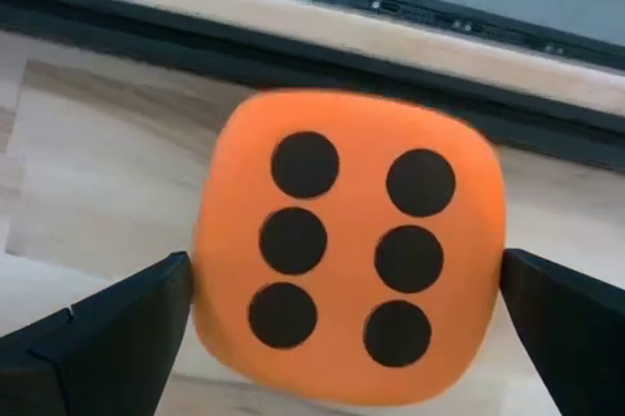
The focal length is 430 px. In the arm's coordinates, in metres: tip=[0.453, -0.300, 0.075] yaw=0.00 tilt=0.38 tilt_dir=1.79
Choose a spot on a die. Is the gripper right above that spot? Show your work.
Die: pixel (350, 244)
Spot straight below the gripper: (357, 278)
Gap right in the picture: about -0.001 m
Gap up in the picture: about 0.010 m
Picture right, in the arm's axes = (cos(yaw), sin(yaw)) = (cos(0.00), sin(0.00)) = (1.000, 0.000)
Picture up, in the arm's axes = (-sin(yaw), cos(yaw)) = (0.000, 1.000)
Move = gap right * picture right + gap up * picture up = -0.001 * (1.000, 0.000) + 0.010 * (0.000, 1.000) = (-0.001, 0.010) m
Target = tip + move = (0.453, -0.300) + (-0.001, 0.010) = (0.452, -0.290) m
Length of the move = sqrt((-0.001)^2 + 0.010^2) = 0.010 m
Lined up (within 0.02 m)? 0.010 < 0.02, so yes
